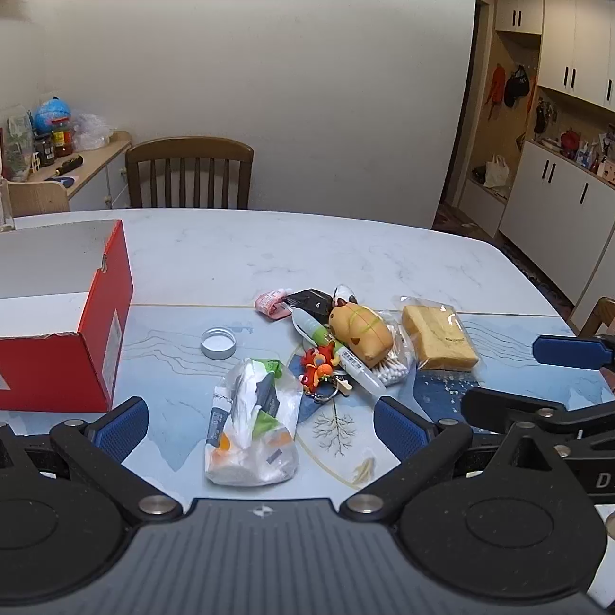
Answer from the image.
Prompt: how far is the bagged yellow sponge at (437,335) from the metal lid at (219,341) in real life
Give it in centimeters.
Response: approx. 26.5 centimetres

Prompt: how far is the plastic bag at (250,425) from the marble table at (313,245) in real life
Give it in centimeters.
Response: approx. 40.8 centimetres

Prompt: how far is the white pen at (359,371) from the wooden chair at (189,147) in real life
Give it in centimeters.
Response: approx. 105.6 centimetres

Prompt: how far is the yellow animal toy at (359,331) from the open red box at (28,360) in real life
Give it in centimeters.
Response: approx. 31.0 centimetres

